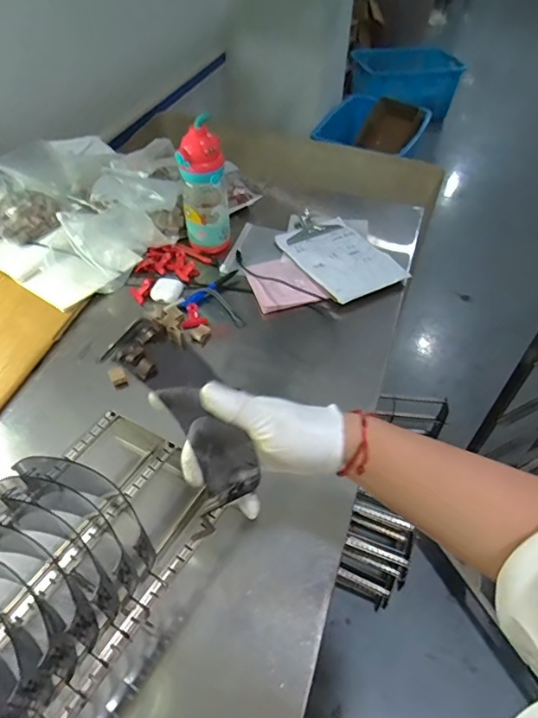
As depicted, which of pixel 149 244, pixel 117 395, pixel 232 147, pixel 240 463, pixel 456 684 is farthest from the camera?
pixel 232 147

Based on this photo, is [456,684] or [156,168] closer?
[156,168]

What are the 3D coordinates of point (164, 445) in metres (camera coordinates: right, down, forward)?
(-0.117, 0.097, 0.542)

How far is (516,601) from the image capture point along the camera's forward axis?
1.072 feet

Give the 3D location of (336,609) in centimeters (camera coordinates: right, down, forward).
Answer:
(16.7, 62.5, 120.8)

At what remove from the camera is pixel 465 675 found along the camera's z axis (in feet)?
3.694

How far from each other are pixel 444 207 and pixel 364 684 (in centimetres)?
204.5

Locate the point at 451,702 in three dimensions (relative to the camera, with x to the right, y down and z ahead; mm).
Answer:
(417, 784, 1103)

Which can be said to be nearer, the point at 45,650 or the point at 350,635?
the point at 45,650

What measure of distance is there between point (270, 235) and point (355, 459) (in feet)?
1.949

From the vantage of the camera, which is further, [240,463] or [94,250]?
[94,250]

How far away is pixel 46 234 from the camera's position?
831mm

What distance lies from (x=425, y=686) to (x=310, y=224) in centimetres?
107.5

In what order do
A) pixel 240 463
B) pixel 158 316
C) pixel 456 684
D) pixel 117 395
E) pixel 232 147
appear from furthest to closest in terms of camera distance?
pixel 232 147, pixel 456 684, pixel 158 316, pixel 117 395, pixel 240 463

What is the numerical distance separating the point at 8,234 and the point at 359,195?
1.178 metres

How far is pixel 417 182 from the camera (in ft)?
4.654

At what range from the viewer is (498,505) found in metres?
0.378

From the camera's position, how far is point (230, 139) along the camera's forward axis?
1.722m

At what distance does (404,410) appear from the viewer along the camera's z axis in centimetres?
149.2

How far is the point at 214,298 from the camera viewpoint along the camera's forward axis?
770 millimetres

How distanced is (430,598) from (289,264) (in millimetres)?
918

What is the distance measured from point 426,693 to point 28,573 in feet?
3.482

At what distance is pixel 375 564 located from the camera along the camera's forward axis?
1137mm
